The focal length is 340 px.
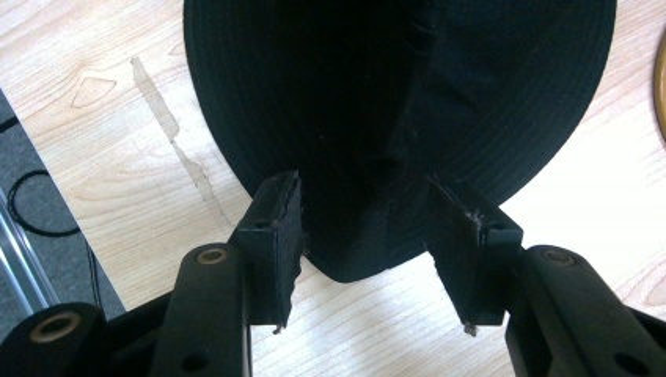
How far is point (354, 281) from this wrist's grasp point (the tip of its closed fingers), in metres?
0.10

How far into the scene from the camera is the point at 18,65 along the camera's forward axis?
0.712 feet

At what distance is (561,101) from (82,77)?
0.30m

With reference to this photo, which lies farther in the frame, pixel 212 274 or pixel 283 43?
pixel 283 43

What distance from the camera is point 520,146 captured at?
0.654ft

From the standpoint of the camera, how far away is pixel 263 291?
7.8 centimetres

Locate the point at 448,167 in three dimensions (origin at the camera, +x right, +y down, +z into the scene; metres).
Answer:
(0.066, -0.012, 0.196)

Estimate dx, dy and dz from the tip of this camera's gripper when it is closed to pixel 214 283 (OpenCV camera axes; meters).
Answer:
(-0.032, 0.011, -0.049)

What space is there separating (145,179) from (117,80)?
2.58 inches

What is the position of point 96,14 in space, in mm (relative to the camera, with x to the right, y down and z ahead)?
(-151, -111, 216)

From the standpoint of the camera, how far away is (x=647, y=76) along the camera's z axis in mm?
209

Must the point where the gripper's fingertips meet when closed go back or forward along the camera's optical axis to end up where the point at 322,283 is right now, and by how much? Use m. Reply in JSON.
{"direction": "forward", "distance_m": 0.098}

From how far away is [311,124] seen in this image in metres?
0.20

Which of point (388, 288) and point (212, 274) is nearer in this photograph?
point (212, 274)

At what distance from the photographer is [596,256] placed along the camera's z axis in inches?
8.31

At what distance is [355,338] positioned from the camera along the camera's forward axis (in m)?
0.21

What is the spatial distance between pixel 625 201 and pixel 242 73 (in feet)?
0.82

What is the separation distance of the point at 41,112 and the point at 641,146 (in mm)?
378

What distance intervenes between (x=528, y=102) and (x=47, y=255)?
1.13 metres

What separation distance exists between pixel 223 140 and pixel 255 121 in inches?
0.92

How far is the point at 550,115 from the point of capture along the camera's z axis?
0.20 m

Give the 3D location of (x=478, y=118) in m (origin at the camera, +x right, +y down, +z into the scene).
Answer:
(0.081, -0.039, 0.190)

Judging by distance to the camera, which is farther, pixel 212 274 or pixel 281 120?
pixel 281 120

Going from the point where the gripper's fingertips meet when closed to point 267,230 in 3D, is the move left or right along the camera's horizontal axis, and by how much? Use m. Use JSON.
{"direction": "left", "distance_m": 0.024}

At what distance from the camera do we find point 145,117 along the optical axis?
214mm
